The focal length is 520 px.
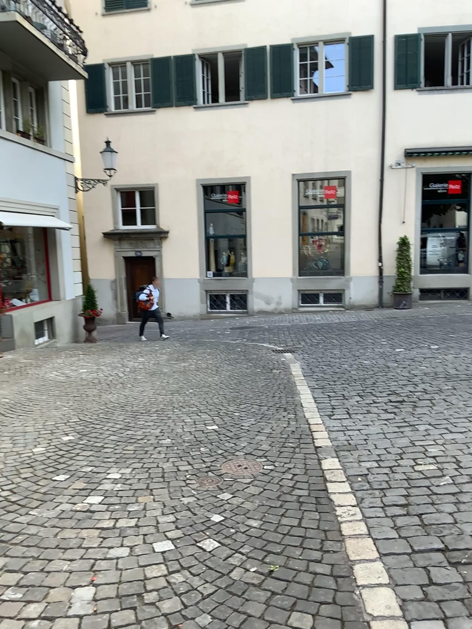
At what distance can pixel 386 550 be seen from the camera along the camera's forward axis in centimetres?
256

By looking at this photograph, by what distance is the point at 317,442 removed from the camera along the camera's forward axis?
420 centimetres

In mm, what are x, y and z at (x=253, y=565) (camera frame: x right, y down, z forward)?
(77, 1199, 2482)

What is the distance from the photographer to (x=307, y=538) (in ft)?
8.95

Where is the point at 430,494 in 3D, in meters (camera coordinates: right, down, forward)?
(1.17, 1.10, 3.16)

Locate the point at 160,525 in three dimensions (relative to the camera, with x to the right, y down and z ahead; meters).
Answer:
(-0.42, 1.17, 2.87)

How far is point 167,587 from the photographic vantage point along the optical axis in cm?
231

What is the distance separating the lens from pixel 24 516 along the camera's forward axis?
3.04 metres

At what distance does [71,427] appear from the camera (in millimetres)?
4742

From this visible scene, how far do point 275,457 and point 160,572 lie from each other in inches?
64.4

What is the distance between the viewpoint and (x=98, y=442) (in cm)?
432

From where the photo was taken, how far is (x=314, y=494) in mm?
3258

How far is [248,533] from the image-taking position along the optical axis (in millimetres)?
2785

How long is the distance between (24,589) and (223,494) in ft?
4.25
